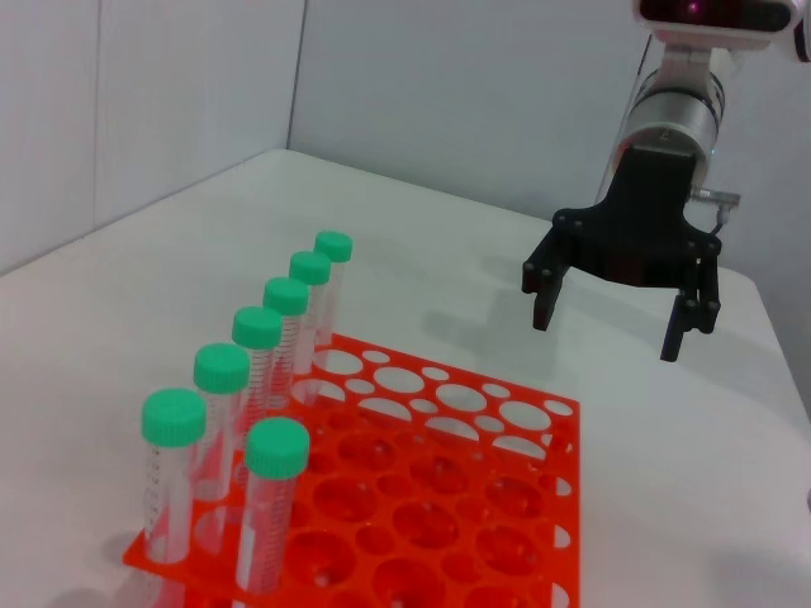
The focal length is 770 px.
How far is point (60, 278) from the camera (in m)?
0.558
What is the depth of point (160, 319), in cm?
53.7
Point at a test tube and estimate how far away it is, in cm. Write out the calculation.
Location: (331, 243)
Endpoints: (319, 345), (335, 232)
Apparent size = √((335 - 319)² + (345 - 232)²) = 114 px
True size ≈ 6.3 cm
Distance from the camera = focal length × true size / apparent size = 770 × 6.3 / 114 = 42.6 cm
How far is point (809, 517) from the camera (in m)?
0.492
